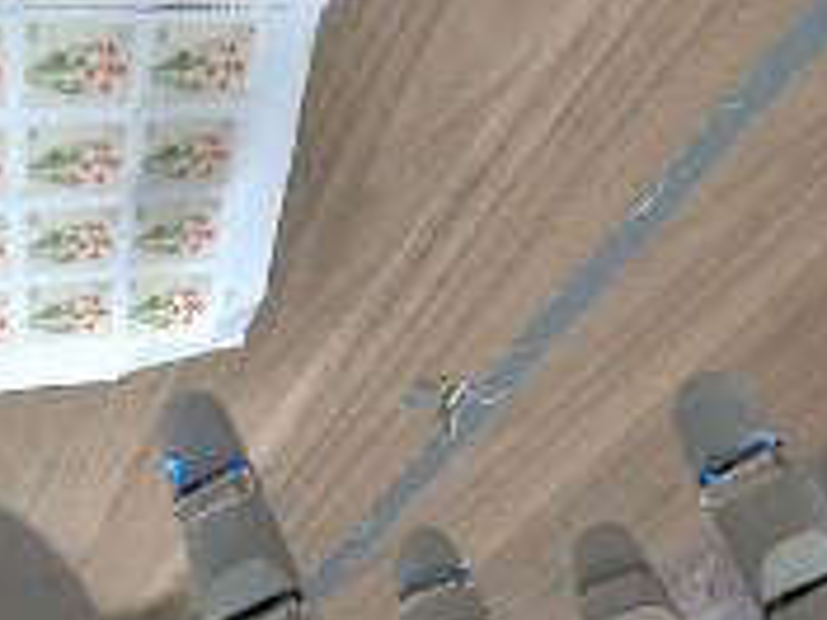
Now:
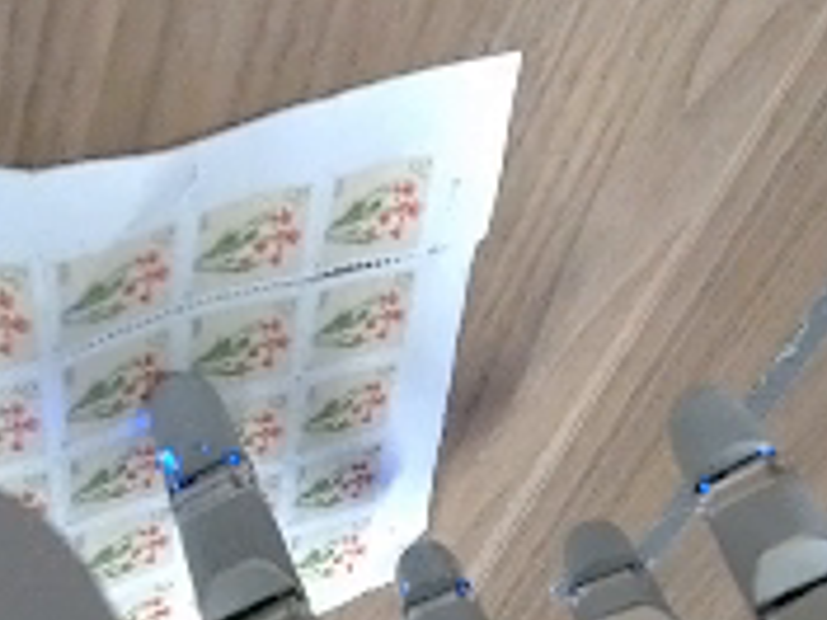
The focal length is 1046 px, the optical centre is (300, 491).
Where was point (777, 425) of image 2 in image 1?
[636, 283]
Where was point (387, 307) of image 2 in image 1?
[228, 57]
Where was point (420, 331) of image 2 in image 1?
[261, 89]
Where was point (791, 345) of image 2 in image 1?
[648, 200]
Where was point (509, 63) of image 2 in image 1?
out of view
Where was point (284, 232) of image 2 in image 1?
out of view
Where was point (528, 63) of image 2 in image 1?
out of view
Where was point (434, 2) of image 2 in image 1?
out of view
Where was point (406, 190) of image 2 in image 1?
out of view
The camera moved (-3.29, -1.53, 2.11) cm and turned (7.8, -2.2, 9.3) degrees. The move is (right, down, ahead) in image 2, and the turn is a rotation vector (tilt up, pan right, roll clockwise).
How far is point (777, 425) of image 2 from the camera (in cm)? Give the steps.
In image 1: (636, 283)
Lens distortion: small, but non-square pixels can throw off triangulation
Depth by eye ≈ 31.6 cm
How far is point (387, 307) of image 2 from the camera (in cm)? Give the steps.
In image 1: (228, 57)
Lens distortion: small, but non-square pixels can throw off triangulation
Depth by eye ≈ 19.7 cm
